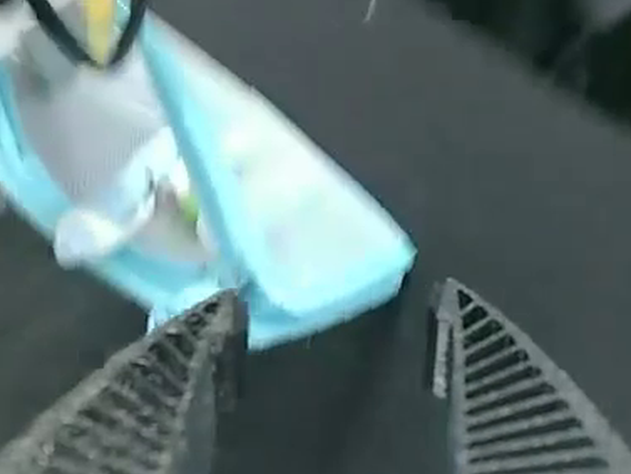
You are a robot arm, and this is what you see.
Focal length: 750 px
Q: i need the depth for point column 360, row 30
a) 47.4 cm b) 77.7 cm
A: a)
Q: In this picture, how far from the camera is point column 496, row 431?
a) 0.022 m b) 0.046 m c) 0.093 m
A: c)
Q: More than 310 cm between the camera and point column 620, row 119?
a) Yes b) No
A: b)
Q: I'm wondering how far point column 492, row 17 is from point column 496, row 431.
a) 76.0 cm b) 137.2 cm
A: a)
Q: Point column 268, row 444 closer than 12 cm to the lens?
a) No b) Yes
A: a)
